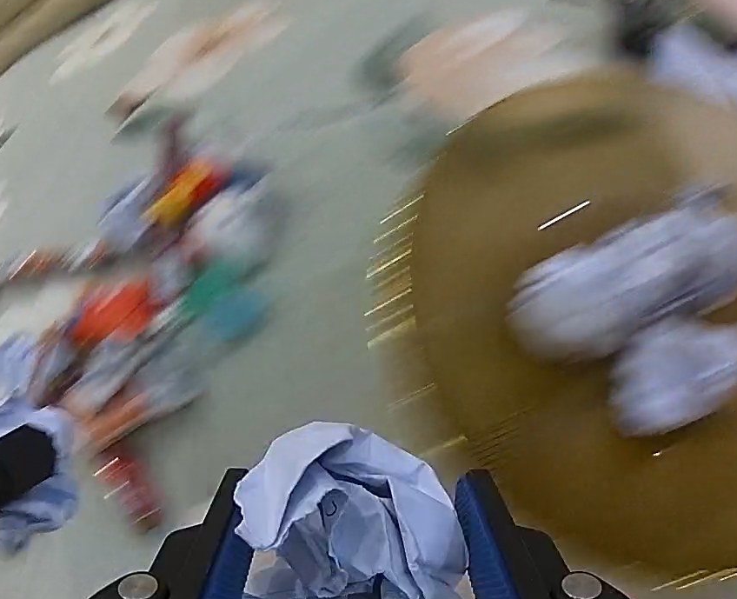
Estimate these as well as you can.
1. Which lies at the greater depth: point <618, 562> or point <477, 291>?
1) point <477, 291>
2) point <618, 562>
1
2. Please report the distance between the lens and point <116, 377>.
1) 29.1 centimetres
2) 93.5 centimetres
3) 42.9 centimetres
4) 63.4 centimetres
1
3. How far does point <20, 389> lie from the point of view of this shot?
1) 31.6 centimetres
2) 49.1 centimetres
1
